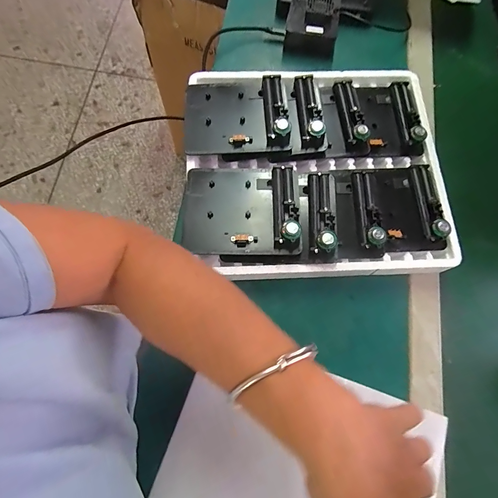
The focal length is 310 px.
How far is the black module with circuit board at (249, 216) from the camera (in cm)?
35.4
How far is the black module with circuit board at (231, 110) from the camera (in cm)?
39.3
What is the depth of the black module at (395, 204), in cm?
37.4
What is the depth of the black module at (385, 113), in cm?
41.7
